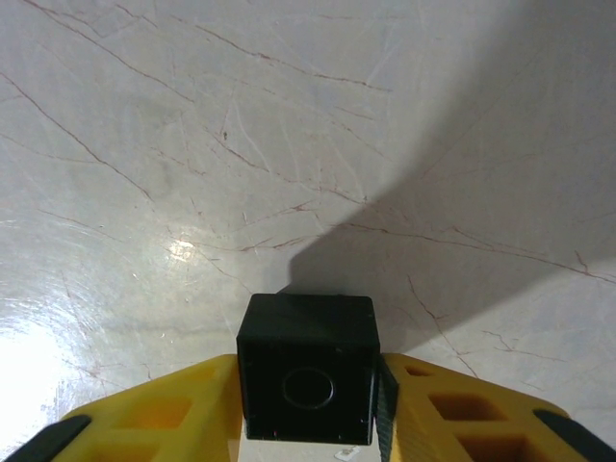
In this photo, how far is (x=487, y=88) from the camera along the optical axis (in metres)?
0.082

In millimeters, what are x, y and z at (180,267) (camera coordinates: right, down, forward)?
(-34, 10, 104)

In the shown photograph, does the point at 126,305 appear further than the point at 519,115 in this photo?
Yes

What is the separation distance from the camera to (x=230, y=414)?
7.3 cm

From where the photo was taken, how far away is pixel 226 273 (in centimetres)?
10.4

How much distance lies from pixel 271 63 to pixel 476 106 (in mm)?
47

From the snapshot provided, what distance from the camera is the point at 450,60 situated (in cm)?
8.1

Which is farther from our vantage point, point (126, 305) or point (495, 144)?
point (126, 305)

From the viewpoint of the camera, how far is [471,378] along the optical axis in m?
0.074

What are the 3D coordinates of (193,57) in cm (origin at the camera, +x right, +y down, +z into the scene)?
(-2.4, -3.9, 8.4)

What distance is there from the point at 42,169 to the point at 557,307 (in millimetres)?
141

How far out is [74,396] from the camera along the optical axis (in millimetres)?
127

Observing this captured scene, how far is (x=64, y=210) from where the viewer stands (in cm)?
10.0

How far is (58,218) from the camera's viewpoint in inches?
3.99

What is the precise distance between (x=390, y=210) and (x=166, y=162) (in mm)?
57

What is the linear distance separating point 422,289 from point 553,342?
4.2 centimetres

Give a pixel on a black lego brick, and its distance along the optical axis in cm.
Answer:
[308, 360], 8.3 cm

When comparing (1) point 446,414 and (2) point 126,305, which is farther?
(2) point 126,305
